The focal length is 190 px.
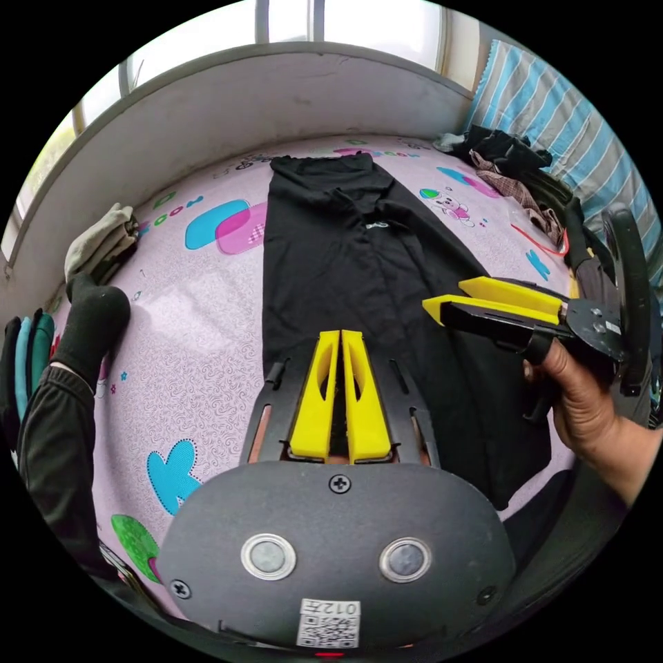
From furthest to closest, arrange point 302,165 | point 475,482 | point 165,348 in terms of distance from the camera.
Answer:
1. point 302,165
2. point 165,348
3. point 475,482

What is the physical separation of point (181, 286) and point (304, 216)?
0.718ft

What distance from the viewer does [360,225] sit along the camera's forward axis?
255 mm

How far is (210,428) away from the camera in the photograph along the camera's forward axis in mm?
162

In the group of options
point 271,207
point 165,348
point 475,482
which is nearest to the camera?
point 475,482

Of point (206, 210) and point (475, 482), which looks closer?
point (475, 482)

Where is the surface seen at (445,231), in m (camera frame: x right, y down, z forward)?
(0.185, -0.173, 0.261)

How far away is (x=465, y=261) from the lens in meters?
0.225

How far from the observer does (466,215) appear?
0.313m

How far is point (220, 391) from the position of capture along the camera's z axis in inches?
6.98

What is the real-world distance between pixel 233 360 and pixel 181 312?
0.118 meters

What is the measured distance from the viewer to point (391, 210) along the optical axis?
25.4 cm

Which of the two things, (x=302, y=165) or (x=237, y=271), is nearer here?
(x=237, y=271)

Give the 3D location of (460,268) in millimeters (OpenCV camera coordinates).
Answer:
(178, -96, 227)

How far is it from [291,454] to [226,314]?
201mm

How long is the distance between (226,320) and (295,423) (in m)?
0.187

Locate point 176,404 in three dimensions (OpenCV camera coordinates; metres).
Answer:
(-0.177, 0.076, 0.169)

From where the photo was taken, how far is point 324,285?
0.725ft

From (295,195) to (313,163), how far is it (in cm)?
21.0

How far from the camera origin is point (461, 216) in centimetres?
30.8

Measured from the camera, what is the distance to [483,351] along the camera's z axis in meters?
0.184

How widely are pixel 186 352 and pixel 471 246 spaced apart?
1.515 feet
